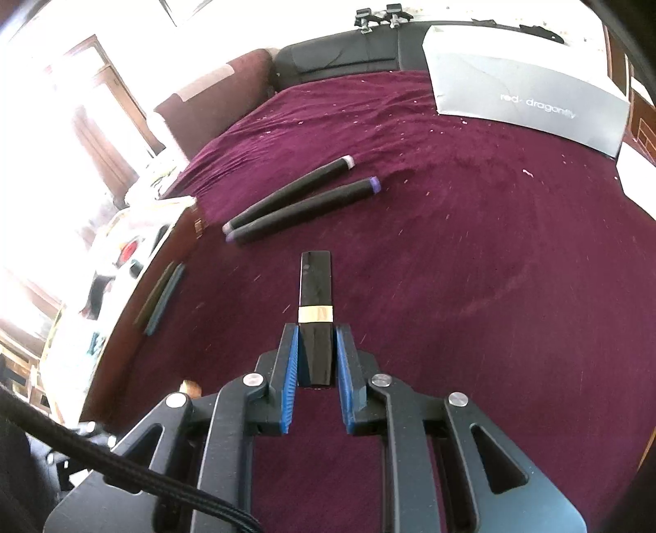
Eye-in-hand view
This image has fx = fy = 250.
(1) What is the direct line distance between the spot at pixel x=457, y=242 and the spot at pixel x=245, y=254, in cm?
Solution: 18 cm
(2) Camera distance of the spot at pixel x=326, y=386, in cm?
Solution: 10 cm
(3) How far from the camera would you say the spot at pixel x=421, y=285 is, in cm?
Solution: 15 cm
